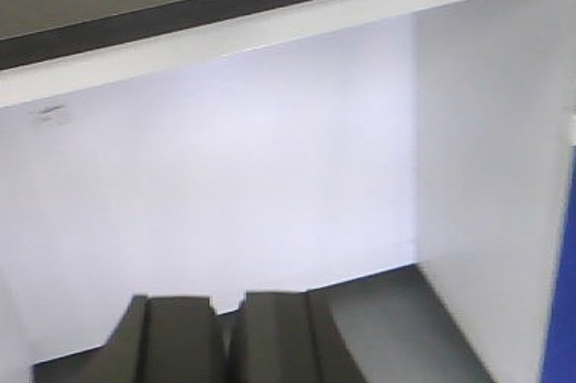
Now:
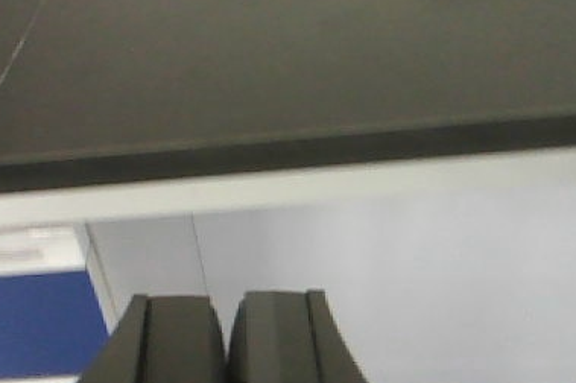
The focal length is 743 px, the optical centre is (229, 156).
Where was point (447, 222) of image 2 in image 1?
[184, 161]
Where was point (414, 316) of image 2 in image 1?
[177, 251]
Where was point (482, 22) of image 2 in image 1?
out of view
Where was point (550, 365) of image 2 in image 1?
[297, 272]
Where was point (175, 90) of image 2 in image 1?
out of view
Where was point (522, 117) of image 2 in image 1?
[112, 17]
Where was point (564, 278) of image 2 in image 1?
[287, 194]
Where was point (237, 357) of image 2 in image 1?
on the gripper
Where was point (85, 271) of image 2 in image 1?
out of view
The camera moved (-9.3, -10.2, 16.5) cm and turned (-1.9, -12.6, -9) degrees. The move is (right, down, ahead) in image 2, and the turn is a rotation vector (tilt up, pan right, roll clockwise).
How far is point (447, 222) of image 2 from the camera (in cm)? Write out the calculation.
Same point in image 1: (184, 161)
Lens distortion: small
Without the rotation = (184, 161) rotated by (1.9, 12.6, 9) degrees = (350, 142)
Shift in x = 350 - 447 = -97 px
Pixels from centre = 350 - 229 = 121 px
Depth = (focal length * move right - pixels from centre * move ahead) / shift = (743 * (-9.3) - 121 * 16.5) / (-97) = (-6909.9 - 1996.5) / (-97) = -8906.4 / (-97) = 91.8 cm
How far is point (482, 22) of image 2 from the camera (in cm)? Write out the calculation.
Same point in image 1: out of view, so can't triangulate
Estimated depth ≈ 44.7 cm
